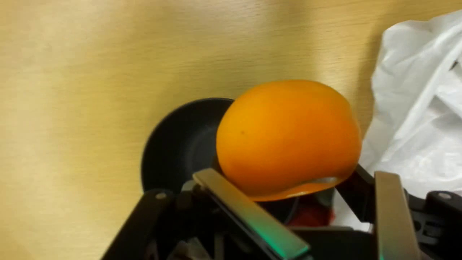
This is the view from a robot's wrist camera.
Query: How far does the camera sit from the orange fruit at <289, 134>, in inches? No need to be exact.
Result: 5in
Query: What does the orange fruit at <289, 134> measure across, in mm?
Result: 70mm
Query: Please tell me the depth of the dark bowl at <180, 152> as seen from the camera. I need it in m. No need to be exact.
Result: 0.33m
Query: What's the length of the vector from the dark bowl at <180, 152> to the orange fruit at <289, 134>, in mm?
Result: 233mm
